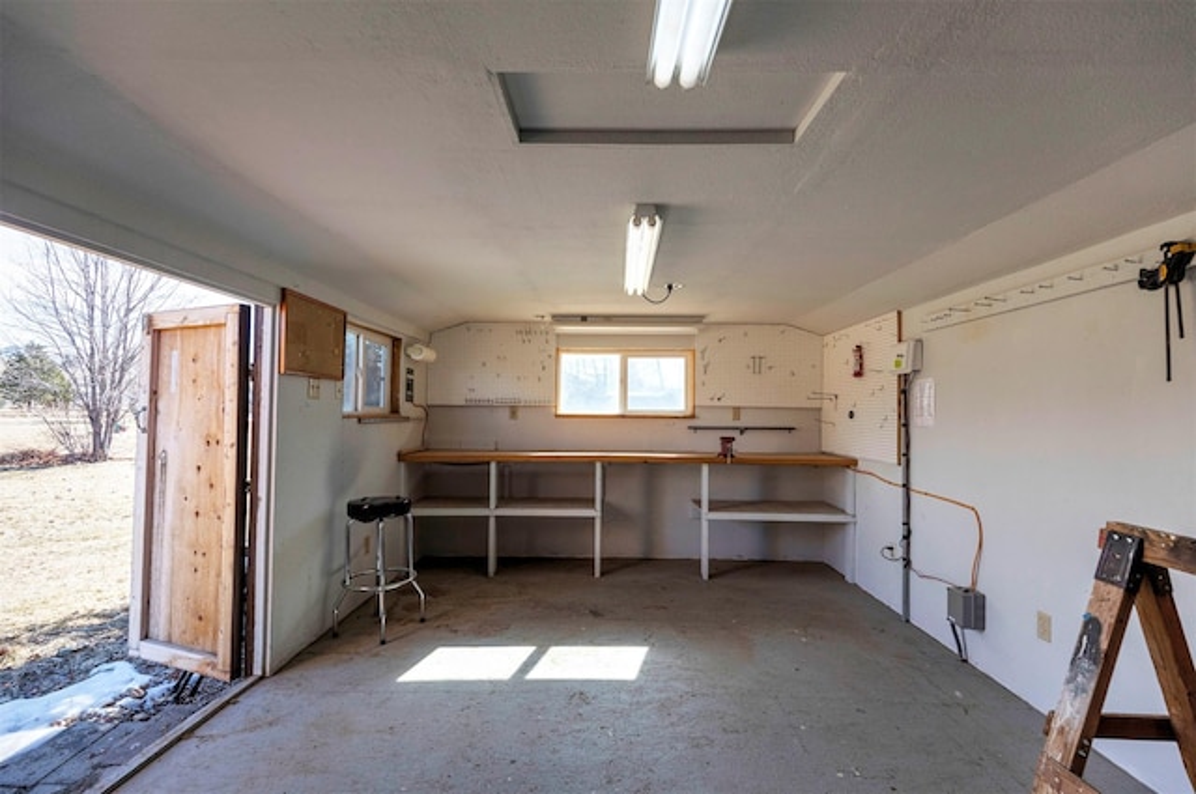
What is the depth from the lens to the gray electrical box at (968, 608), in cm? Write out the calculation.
Edge pixels: (966, 587), (966, 630)
Physical size across the view ≈ 23.0 cm
Size in the image = 630 - 587 = 43 px
Focal length ≈ 480 px
Distance from the camera = focal length · physical size / size in the image = 480 · 23.0 / 43 = 256.7 cm
